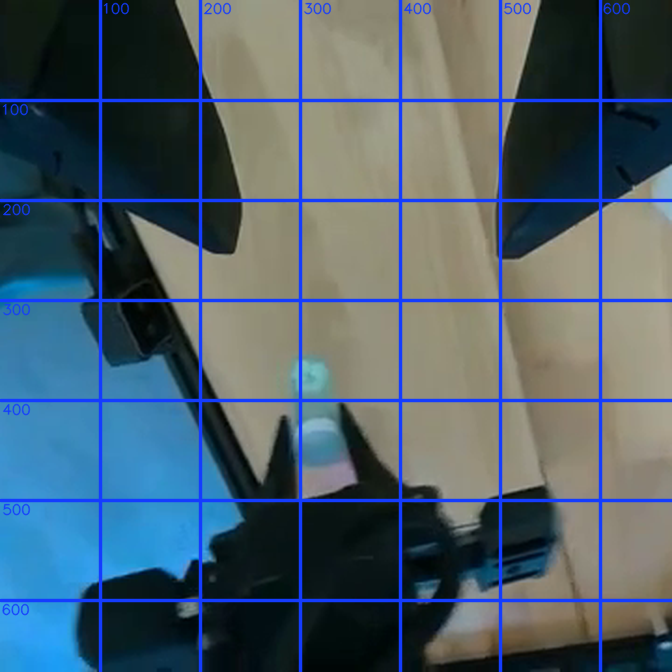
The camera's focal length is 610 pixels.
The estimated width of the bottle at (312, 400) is 24 millimeters.
